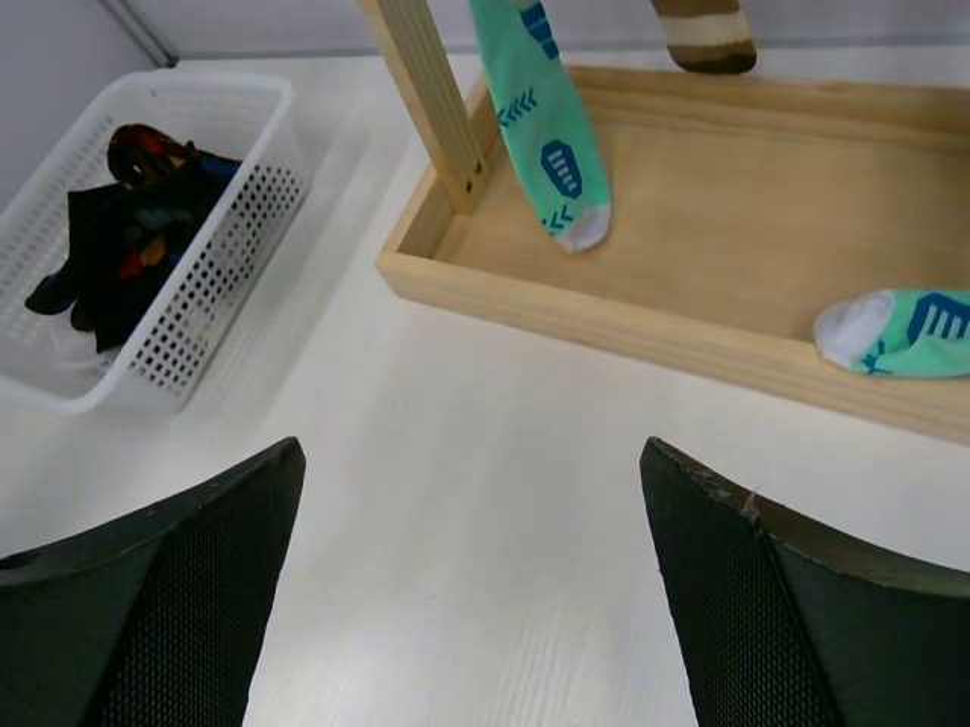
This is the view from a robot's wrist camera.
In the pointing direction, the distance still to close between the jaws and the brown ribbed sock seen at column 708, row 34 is 15.3in.
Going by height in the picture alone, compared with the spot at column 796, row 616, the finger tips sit higher.
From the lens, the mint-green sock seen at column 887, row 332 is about 12.8in away.
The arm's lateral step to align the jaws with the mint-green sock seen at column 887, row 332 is 8.9in right.
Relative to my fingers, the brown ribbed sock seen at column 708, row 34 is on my right.
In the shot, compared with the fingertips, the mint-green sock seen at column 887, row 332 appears higher.
